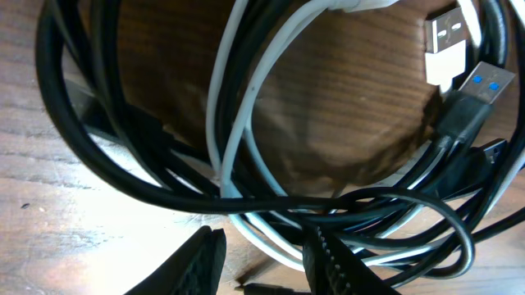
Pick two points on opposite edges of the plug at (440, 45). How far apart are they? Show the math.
True span ≈ 1.6 cm
Edges: (426, 46), (465, 45)
Span in pixels = √((465 − 426)² + (46 − 45)²) = 39 px
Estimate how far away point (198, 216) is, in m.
0.115
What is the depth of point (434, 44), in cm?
10.0
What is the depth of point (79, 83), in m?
0.077
